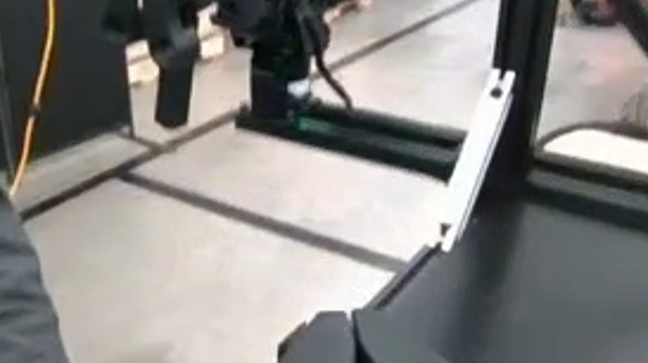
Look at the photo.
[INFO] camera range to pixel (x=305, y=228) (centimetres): 227
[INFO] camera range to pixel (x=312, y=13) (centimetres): 71
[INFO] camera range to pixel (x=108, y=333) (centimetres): 180
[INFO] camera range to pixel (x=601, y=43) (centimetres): 336
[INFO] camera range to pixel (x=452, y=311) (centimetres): 50
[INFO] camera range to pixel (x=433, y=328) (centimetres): 49
